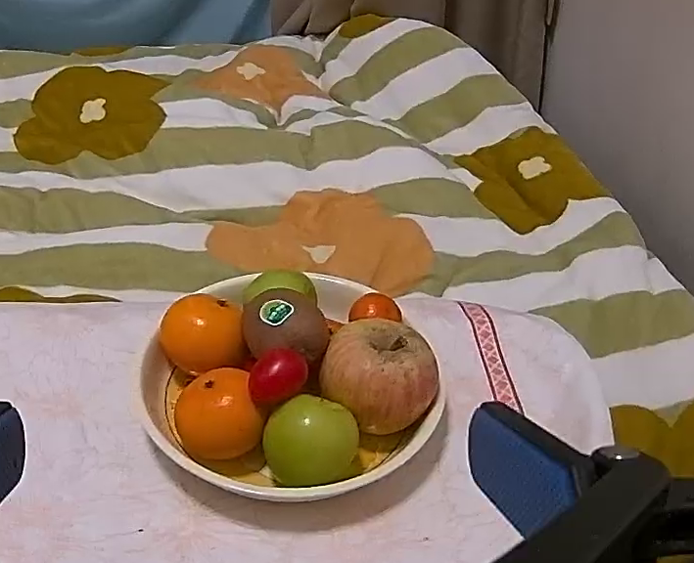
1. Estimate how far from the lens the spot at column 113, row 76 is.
1.152m
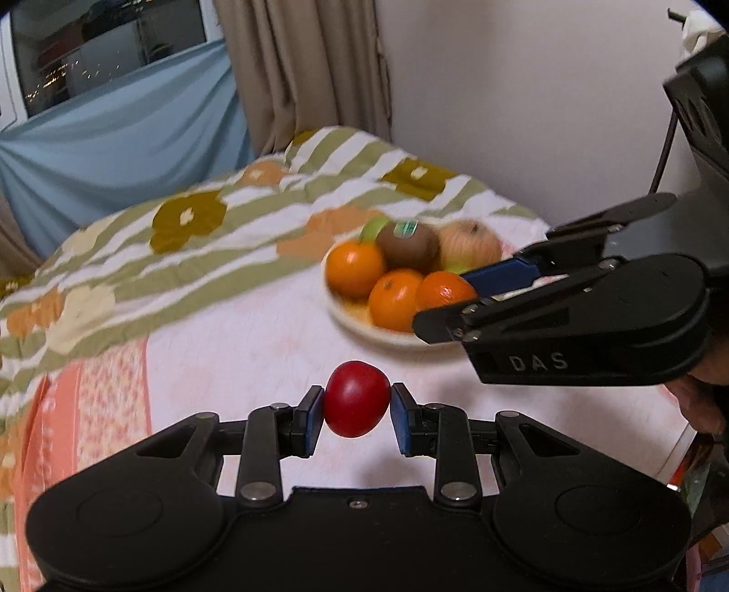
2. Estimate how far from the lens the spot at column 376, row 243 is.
0.340m
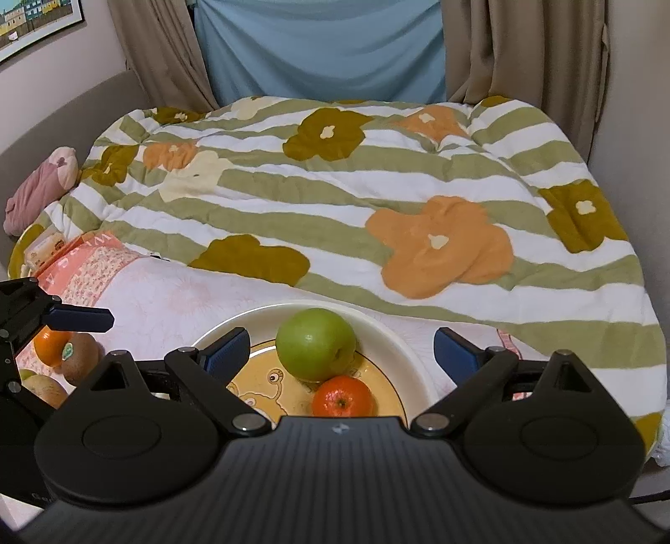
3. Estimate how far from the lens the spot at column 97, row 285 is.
0.332m
